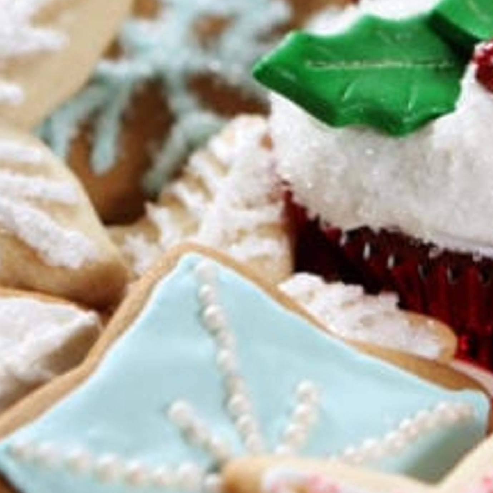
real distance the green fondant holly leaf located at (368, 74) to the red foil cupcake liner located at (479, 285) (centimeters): 4.0
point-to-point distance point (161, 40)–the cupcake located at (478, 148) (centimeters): 7.3
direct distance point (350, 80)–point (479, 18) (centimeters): 2.6
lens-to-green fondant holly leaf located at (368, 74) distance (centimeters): 34.1
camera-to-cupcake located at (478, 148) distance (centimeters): 33.6
